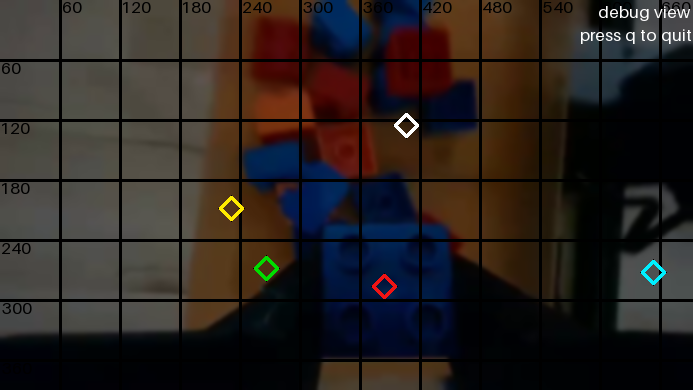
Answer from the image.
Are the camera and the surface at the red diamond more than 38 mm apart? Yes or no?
yes

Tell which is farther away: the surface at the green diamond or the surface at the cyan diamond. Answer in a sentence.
It's the surface at the cyan diamond.

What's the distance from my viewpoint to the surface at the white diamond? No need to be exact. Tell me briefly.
243 mm or so.

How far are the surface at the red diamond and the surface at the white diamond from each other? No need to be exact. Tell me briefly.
Best guess: 178 mm.

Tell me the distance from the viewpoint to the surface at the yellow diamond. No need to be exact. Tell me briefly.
223 mm from the camera.

